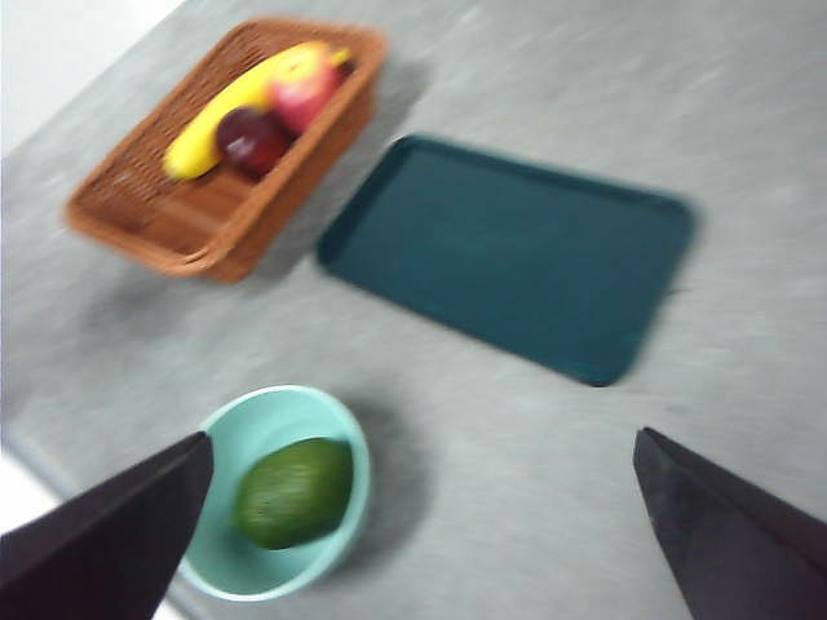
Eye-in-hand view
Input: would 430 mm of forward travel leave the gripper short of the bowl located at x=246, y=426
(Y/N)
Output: N.
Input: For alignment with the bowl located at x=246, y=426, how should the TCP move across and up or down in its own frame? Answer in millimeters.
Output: Left by 114 mm; down by 134 mm.
